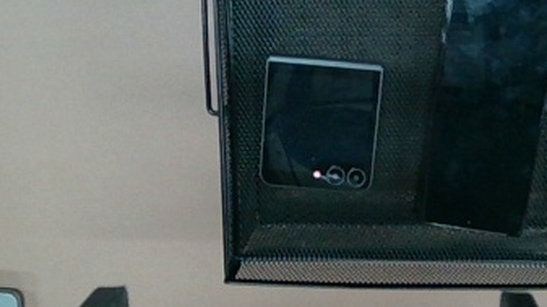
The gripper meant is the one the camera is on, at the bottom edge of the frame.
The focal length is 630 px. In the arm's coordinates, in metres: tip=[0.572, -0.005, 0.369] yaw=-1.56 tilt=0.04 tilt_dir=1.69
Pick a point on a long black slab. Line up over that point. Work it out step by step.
Long black slab: pixel (491, 109)
Going straight down, the gripper lands at: (353, 126)
Error right in the image: about 0.088 m
Error up in the image: about 0.007 m
Image right, in the arm's axes = (cos(yaw), sin(yaw)) = (cos(-1.56), sin(-1.56)) = (0.011, -1.000)
Image up, in the arm's axes = (-sin(yaw), cos(yaw)) = (1.000, 0.011)
Move = error right * image right + error up * image up = 0.088 * (0.011, -1.000) + 0.007 * (1.000, 0.011) = (0.008, -0.088) m
Target = tip + move = (0.572, -0.005) + (0.008, -0.088) = (0.580, -0.093) m
Length of the move = sqrt(0.008^2 + (-0.088)^2) = 0.088 m
Lined up to begin with (within 0.02 m)? 0.088 >= 0.02, so no
